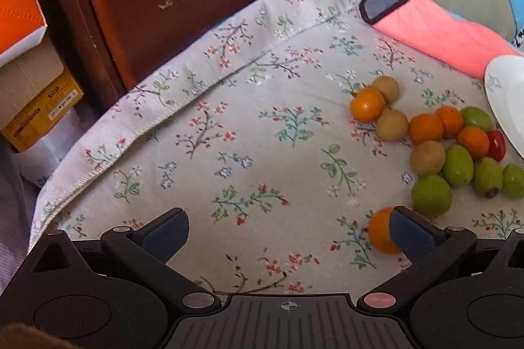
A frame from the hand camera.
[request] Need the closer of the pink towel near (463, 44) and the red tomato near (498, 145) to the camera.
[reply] the red tomato
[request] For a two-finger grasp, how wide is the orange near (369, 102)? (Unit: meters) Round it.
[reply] It measures about 0.03 meters.
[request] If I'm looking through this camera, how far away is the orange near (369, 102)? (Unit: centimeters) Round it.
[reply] The orange near (369, 102) sits about 26 centimeters away.
